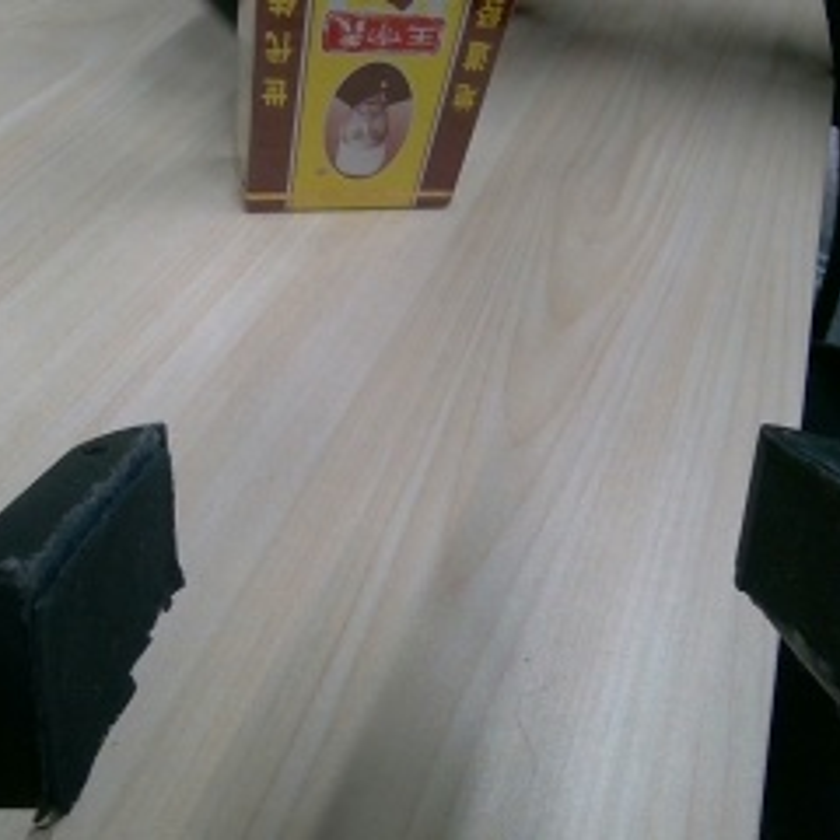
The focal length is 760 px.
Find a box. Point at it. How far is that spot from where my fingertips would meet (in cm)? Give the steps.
Where the fingertips would meet: at (457, 470), depth: about 11.4 cm
Box: at (362, 85), depth: about 18.5 cm
Forward = object depth - fingertip depth = 18.5 - 11.4 = 7.1 cm
Right of the fingertips: about -1.7 cm
Down from the fingertips: about -8.9 cm
Distance = sqrt(forward^2 + right^2 + down^2) = sqrt(7.1^2 + (-1.7)^2 + (-8.9)^2) = 11.5 cm
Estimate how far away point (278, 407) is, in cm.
17.1
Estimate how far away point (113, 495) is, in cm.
7.6
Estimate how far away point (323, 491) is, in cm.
16.2
